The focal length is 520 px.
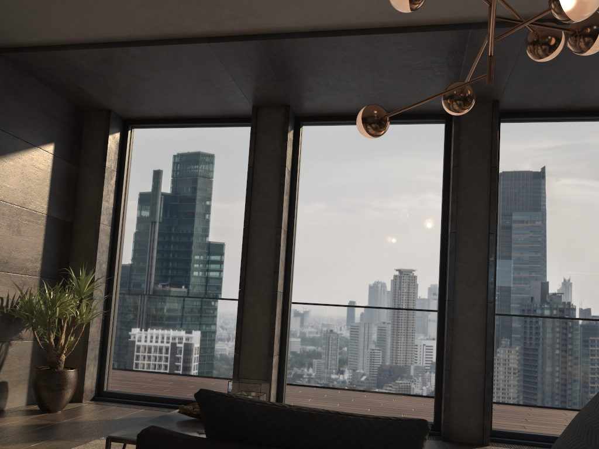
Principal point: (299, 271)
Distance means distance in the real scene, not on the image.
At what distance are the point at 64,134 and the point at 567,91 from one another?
4687 mm

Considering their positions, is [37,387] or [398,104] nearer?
[37,387]

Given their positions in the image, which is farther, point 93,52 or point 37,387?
point 37,387

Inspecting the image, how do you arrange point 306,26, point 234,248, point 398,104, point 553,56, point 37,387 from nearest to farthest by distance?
point 553,56 → point 306,26 → point 37,387 → point 398,104 → point 234,248

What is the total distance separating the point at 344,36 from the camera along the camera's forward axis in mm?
3727

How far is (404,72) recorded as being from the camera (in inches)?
166

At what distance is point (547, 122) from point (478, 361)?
91.0 inches

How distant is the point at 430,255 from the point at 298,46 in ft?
7.24

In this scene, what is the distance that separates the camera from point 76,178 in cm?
540

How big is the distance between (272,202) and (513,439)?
3.03 m

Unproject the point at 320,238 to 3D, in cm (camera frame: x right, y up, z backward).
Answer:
(21, 33, -510)

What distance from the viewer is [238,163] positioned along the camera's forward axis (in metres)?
5.36

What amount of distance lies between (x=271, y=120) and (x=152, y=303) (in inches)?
87.5

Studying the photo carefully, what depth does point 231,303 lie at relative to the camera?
5216 mm

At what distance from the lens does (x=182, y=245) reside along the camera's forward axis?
539cm

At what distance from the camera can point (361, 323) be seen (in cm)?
494

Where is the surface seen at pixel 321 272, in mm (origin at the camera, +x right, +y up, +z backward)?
(215, -9, -5065)

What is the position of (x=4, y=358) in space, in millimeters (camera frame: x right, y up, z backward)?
(-2584, -762, -4533)

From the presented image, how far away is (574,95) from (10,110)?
485 centimetres

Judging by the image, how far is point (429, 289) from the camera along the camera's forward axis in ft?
15.9

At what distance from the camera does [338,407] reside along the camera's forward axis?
4.90m

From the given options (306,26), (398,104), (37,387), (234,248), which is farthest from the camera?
(234,248)

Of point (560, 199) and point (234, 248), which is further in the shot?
point (234, 248)
